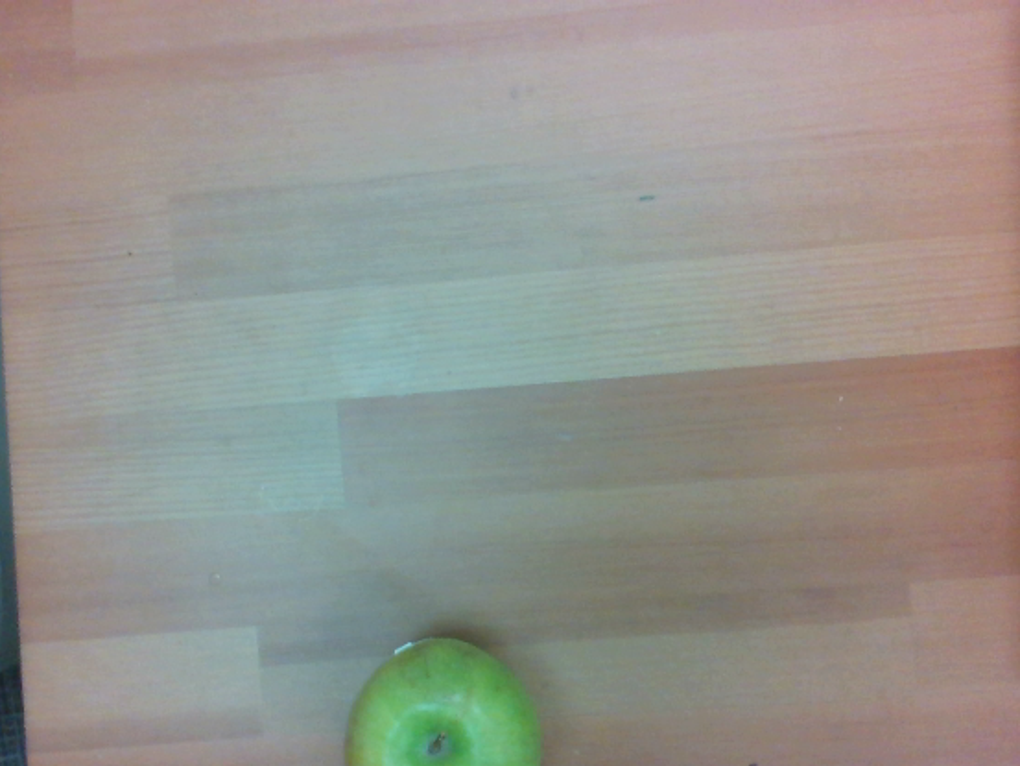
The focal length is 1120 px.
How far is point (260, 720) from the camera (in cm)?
42.1
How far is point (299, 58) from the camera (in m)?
0.435
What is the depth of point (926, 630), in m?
0.418
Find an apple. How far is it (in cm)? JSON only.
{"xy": [443, 728], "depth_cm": 37.7}
